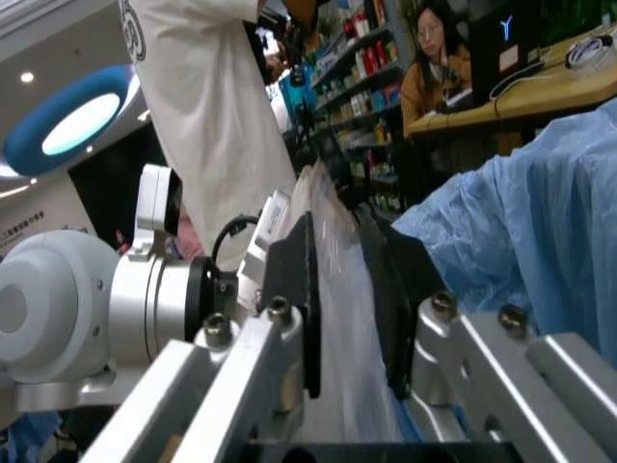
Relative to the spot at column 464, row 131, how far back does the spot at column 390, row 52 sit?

about 42.2 inches

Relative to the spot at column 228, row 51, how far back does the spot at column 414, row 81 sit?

about 42.0 inches

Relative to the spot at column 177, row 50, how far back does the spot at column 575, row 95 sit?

about 5.8 inches

